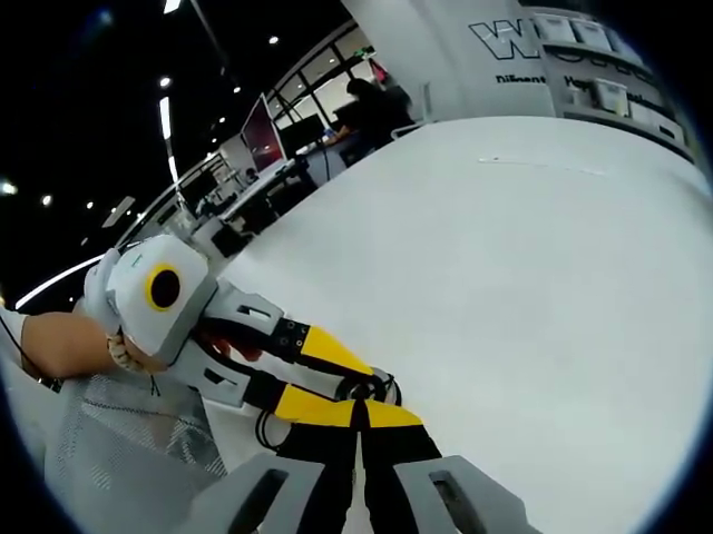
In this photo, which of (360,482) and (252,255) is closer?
(360,482)

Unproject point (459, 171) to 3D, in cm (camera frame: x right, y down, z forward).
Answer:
(17.8, -20.0, 35.9)

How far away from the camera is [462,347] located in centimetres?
15.0

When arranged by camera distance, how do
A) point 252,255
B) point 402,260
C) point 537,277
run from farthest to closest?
1. point 252,255
2. point 402,260
3. point 537,277

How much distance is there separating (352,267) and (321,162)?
6.238 ft

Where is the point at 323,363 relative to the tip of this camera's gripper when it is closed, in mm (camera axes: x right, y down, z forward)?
(-26, -13, 14)

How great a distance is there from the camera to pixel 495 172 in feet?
1.016

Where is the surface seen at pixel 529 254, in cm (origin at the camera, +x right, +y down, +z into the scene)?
(15.7, -2.8, 17.6)

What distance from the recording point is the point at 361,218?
0.369m

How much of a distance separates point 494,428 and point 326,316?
0.181 m

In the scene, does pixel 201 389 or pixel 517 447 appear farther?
pixel 201 389

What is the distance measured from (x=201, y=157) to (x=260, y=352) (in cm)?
525.7

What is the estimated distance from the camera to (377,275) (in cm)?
24.8

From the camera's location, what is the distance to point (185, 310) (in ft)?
0.382

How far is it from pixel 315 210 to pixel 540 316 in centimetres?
47.9

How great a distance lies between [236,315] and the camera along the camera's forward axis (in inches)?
5.79

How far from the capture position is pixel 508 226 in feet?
0.698

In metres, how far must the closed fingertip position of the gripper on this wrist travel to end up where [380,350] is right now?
0.056

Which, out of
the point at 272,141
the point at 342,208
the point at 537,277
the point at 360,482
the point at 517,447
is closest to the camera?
the point at 517,447

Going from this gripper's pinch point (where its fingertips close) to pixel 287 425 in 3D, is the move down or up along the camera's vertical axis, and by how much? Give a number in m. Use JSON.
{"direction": "down", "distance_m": 0.052}

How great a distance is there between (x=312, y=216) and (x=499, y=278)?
40.8 cm

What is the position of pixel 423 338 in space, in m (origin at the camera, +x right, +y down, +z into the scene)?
(0.048, 0.041, 0.170)

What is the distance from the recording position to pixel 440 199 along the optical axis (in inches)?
12.28

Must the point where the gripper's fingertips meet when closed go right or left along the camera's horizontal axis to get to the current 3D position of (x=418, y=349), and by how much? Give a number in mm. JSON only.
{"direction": "right", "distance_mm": 39}

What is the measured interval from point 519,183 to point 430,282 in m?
0.227

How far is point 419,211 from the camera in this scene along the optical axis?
1.019 ft

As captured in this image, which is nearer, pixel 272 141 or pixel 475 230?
pixel 475 230
